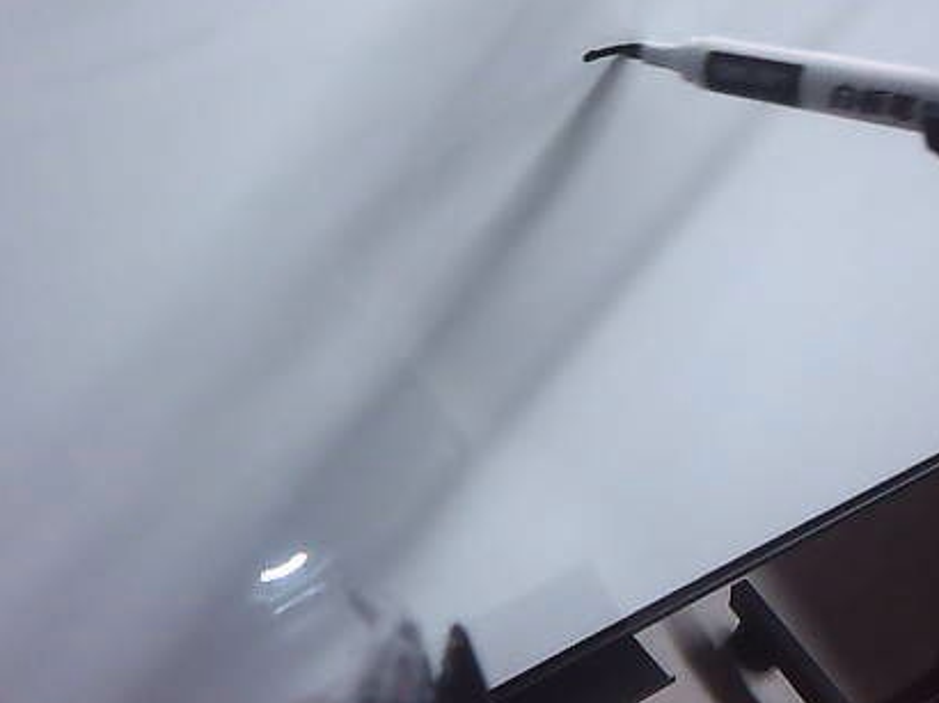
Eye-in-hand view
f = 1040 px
fingertip plane to the pen located at column 830, row 83 (m): 0.182
the pen located at column 830, row 83 lateral offset (m): right 0.082
